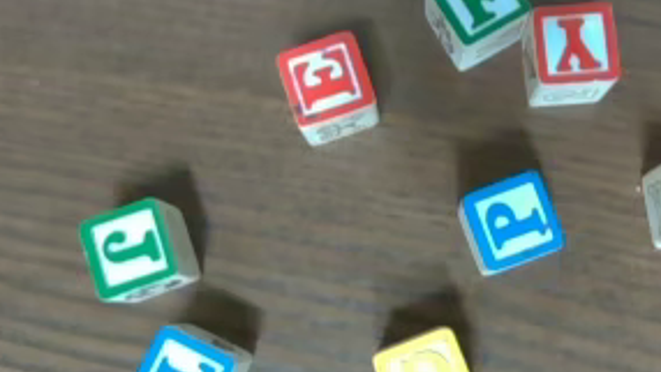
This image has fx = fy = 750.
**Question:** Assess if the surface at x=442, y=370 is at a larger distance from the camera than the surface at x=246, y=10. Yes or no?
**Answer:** no

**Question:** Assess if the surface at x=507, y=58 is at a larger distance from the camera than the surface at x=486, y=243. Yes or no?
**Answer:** yes

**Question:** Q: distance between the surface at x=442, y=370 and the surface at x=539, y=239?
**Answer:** 58 mm

